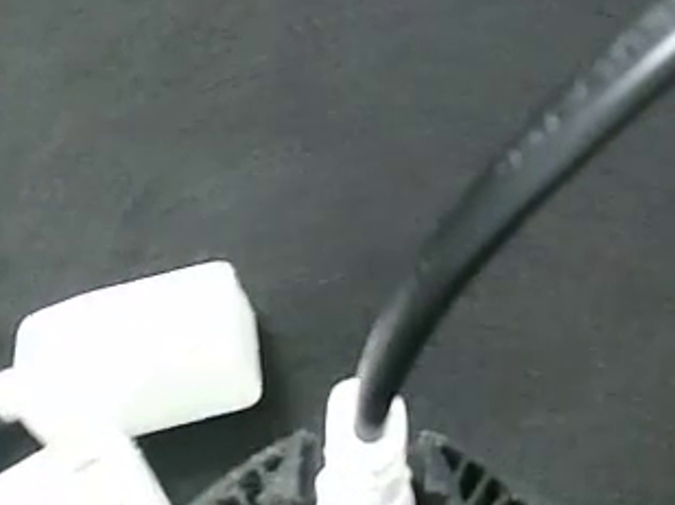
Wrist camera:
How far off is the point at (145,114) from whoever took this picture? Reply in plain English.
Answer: Measured from the camera, the point at (145,114) is 27.0 cm away.
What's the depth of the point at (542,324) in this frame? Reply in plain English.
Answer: In camera coordinates, the point at (542,324) has a depth of 21.9 cm.
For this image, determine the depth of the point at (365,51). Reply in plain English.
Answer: The depth of the point at (365,51) is 27.0 cm.
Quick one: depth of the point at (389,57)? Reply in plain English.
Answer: By my estimate, the point at (389,57) is 26.8 cm from the camera.
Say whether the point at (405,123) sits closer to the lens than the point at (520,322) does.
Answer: nope
